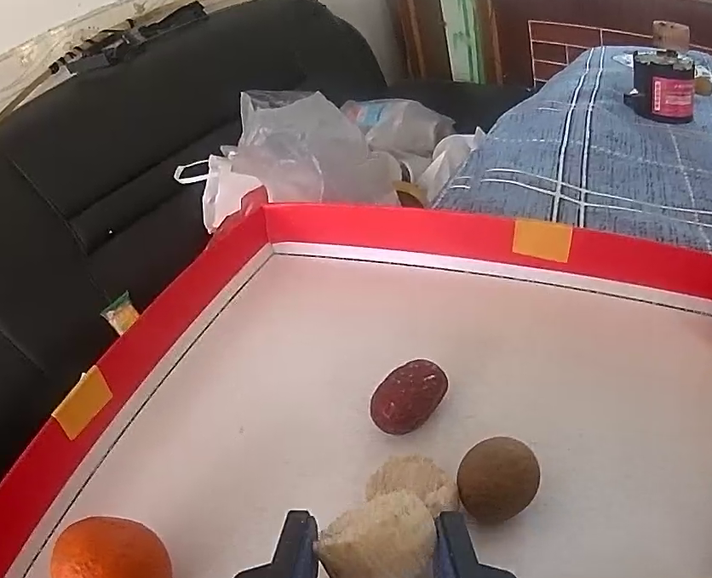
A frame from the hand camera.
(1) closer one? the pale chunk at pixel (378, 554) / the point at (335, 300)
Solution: the pale chunk at pixel (378, 554)
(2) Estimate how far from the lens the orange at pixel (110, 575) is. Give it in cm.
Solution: 9.8 centimeters
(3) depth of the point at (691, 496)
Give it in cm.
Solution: 12.2 centimeters
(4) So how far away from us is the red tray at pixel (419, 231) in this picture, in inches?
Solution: 9.0 inches
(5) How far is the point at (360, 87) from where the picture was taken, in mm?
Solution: 1204 millimeters
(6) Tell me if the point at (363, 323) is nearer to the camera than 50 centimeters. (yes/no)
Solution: yes
